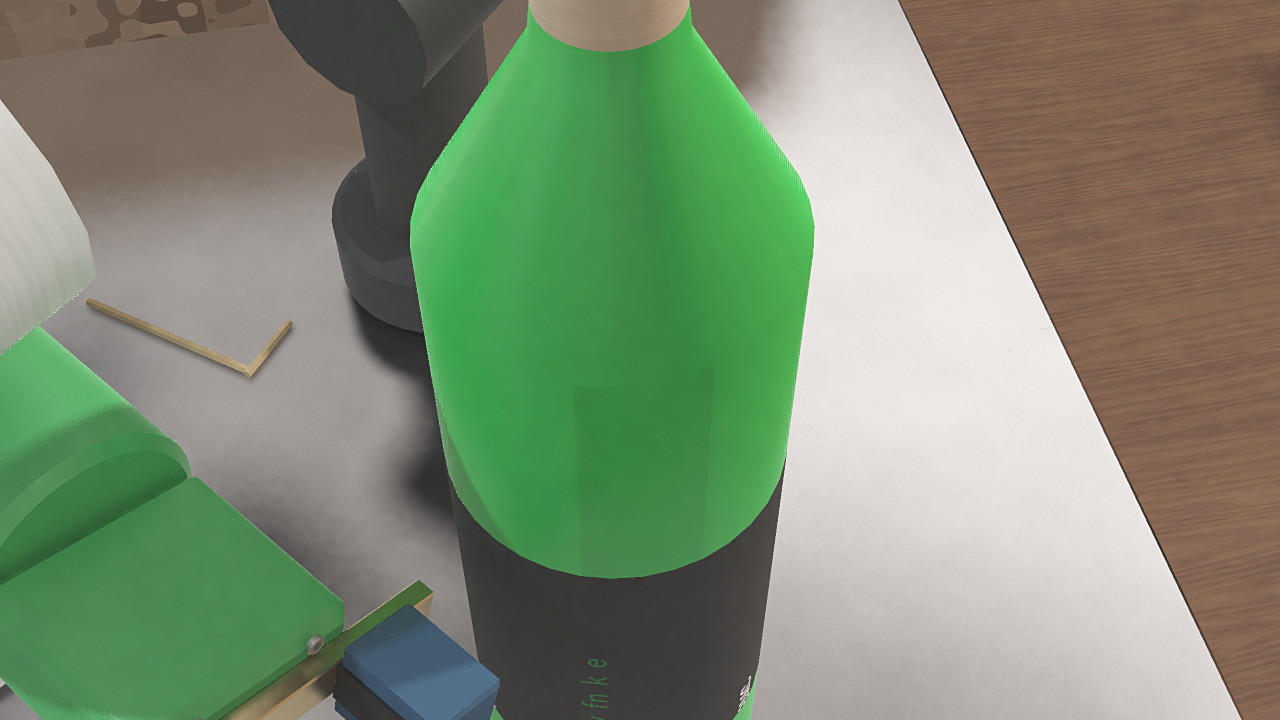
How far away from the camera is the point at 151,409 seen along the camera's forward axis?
60.6 cm

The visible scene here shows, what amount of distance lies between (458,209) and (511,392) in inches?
1.55

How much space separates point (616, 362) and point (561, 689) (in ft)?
0.485

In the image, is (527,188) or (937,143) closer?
(527,188)

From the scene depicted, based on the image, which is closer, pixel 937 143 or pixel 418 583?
pixel 418 583

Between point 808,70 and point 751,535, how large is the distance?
0.366 m

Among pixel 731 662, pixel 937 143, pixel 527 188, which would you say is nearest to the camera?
pixel 527 188

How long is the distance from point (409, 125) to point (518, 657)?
20.8cm

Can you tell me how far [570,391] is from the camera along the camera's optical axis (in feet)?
1.073

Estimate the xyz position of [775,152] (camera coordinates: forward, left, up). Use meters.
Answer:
(0.340, -0.029, 0.044)

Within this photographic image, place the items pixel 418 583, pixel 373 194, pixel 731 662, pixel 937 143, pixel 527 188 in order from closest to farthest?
pixel 527 188 → pixel 418 583 → pixel 731 662 → pixel 373 194 → pixel 937 143

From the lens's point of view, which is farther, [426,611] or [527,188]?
[426,611]

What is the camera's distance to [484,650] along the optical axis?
46.2 cm

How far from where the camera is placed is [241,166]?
0.683 meters

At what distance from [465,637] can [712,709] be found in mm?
116

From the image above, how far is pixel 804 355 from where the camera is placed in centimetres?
62.3

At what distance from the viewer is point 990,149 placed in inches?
79.17

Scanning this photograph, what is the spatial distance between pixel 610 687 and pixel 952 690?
155 millimetres

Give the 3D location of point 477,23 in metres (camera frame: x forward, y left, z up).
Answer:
(0.533, 0.054, 0.111)

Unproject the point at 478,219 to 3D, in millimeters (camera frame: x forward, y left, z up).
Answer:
(322, 32, 28)

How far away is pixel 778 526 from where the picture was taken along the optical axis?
0.576 m

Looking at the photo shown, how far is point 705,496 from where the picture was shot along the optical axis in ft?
1.204

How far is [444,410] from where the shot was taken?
372mm
